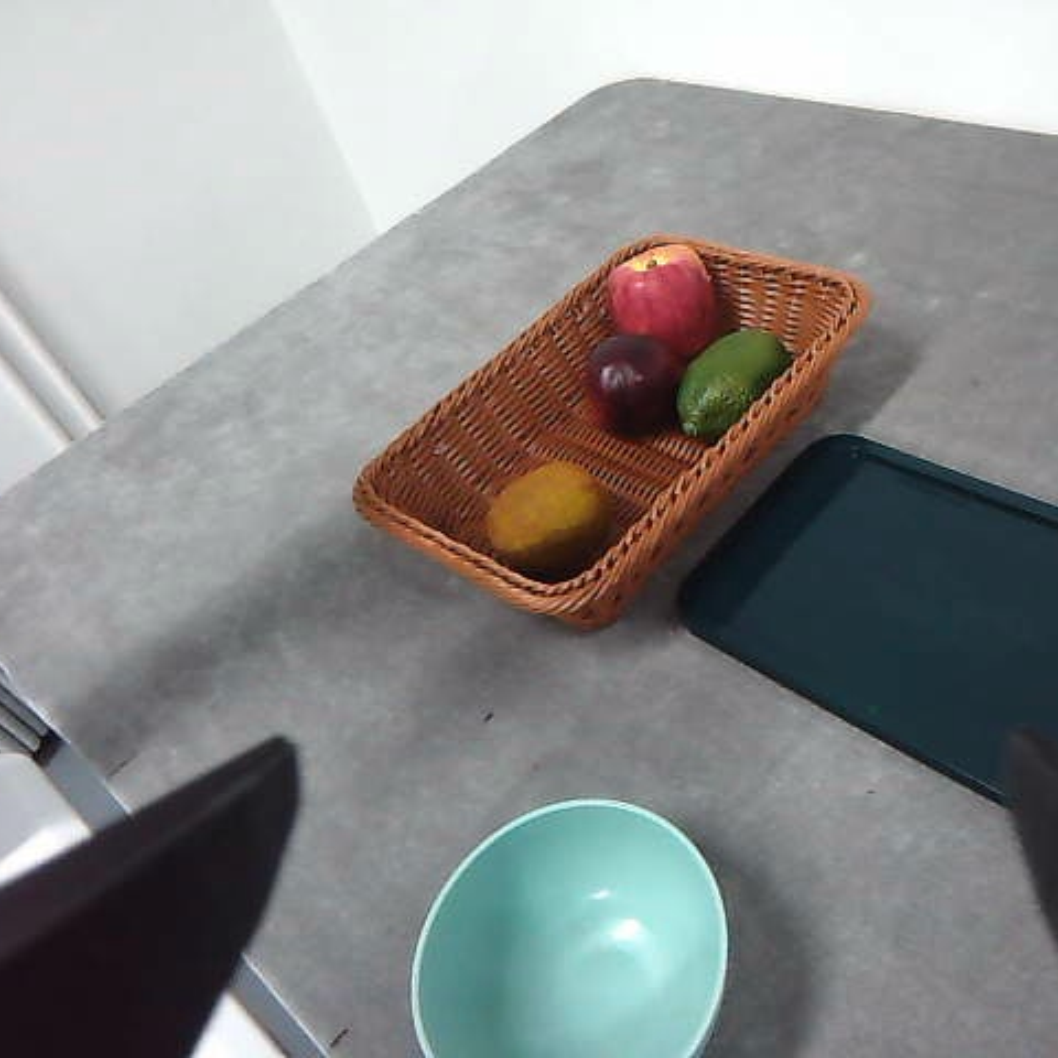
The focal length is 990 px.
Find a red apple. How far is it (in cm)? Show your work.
Location: (662, 287)
Edge pixels: (611, 315), (712, 294)
Apparent span = √((712 − 611)² + (315 − 294)²) = 103 px
Real span ≈ 6.6 cm
Distance = focal length × real span ÷ apparent span = 990 × 6.6 ÷ 103 = 63.4 cm
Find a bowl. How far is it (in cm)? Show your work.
Location: (574, 937)
Edge pixels: (424, 929), (726, 929)
Apparent span = 726 − 424 = 302 px
Real span ≈ 11.9 cm
Distance = focal length × real span ÷ apparent span = 990 × 11.9 ÷ 302 = 39.0 cm
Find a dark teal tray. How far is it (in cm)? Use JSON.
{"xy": [935, 605], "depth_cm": 49.8}
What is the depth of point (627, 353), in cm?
58.5
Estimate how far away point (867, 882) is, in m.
0.416
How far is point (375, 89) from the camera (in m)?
1.344
